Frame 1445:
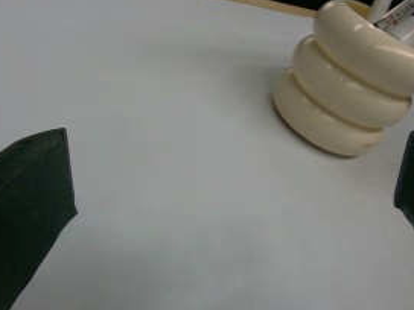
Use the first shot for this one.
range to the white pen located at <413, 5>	0.248 m
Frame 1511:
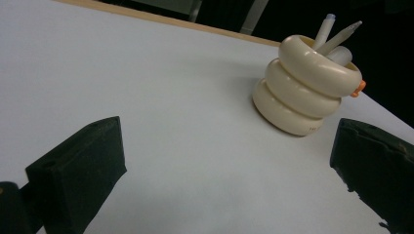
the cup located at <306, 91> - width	0.095 m
